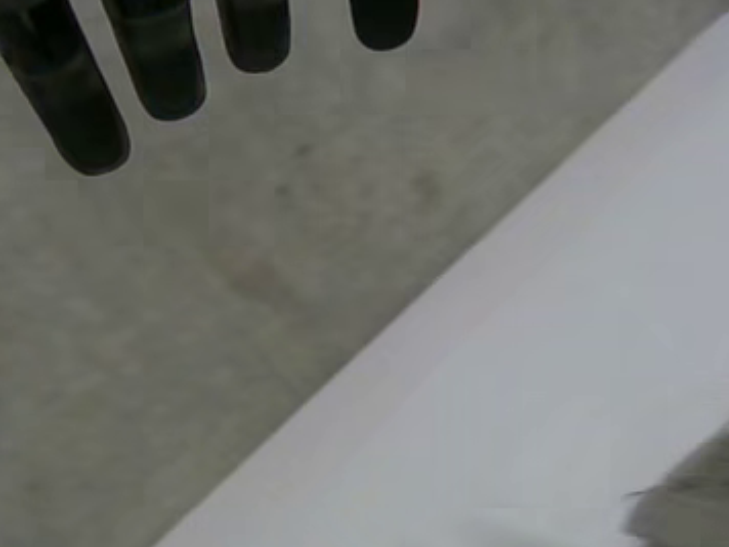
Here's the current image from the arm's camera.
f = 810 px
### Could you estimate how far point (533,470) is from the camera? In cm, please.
36.3 centimetres

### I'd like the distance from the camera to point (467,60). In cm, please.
78.6 centimetres

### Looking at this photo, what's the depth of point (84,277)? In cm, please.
64.5 centimetres

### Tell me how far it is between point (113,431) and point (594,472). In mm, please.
436 millimetres

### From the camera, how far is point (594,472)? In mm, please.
330 millimetres

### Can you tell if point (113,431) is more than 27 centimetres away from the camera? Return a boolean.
true

